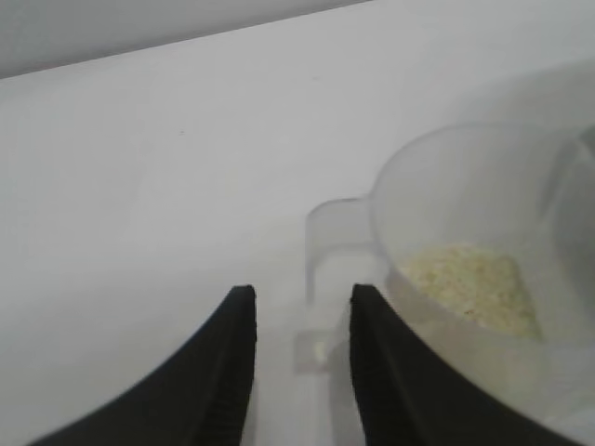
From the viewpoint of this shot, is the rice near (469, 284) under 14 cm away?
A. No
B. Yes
A
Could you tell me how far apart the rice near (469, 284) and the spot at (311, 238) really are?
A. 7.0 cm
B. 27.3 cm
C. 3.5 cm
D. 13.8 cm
A
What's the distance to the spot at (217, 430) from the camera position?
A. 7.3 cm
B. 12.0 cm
A
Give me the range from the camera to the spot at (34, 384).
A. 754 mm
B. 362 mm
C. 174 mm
C
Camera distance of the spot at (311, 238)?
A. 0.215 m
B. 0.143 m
A
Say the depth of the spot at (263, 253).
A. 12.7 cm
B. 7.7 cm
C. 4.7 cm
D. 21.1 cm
D
